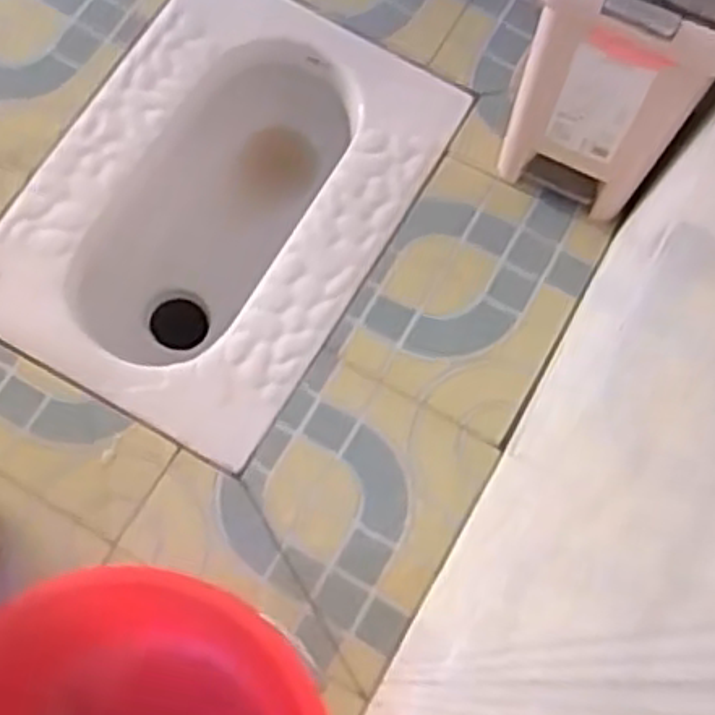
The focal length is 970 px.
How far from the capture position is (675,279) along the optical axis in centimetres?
116.1

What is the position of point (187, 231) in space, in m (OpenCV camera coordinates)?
(-0.233, -0.173, 1.320)

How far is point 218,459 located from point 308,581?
6.64 inches

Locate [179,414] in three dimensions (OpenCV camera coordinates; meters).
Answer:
(-0.203, 0.065, 1.097)

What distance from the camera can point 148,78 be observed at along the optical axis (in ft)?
4.02

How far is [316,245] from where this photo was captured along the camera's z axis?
1.18m

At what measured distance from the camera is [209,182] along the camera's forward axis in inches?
51.73

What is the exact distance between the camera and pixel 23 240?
114.7 centimetres

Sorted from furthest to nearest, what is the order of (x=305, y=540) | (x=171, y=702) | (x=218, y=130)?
(x=218, y=130) > (x=305, y=540) > (x=171, y=702)

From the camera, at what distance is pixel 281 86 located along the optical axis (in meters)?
1.28

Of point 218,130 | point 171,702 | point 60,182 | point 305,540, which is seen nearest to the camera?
point 171,702

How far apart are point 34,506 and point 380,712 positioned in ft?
1.45

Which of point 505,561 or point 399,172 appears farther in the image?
point 399,172

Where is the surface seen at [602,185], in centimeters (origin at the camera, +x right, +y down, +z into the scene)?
(28.4, -20.0, 115.8)

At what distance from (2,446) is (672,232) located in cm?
80.5

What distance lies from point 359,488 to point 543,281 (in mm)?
340

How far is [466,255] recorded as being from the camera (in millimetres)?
1192

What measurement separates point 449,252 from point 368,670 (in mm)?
500

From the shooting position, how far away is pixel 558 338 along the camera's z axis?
115.1 centimetres

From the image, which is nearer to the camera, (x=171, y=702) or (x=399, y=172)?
(x=171, y=702)

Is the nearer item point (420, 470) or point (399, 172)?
point (420, 470)

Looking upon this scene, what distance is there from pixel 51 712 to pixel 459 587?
0.43 meters

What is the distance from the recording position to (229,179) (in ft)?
4.30
